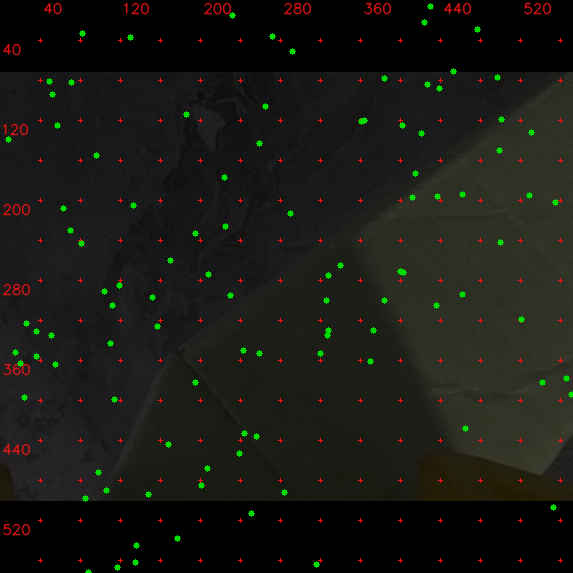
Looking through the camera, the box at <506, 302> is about 11.3 centimeters away.
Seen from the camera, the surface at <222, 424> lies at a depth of 9.5 centimeters.
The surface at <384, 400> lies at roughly 10.3 centimeters from the camera.
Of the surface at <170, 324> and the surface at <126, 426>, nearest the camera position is the surface at <170, 324>.
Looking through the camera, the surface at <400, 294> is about 10.7 centimeters away.
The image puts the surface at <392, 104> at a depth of 20.9 centimeters.
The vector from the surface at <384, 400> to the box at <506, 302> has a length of 2.4 centimeters.
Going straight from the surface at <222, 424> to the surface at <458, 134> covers 12.6 centimeters.
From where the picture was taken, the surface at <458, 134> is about 19.7 centimeters away.
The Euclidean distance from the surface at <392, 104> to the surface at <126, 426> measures 47.8 centimeters.
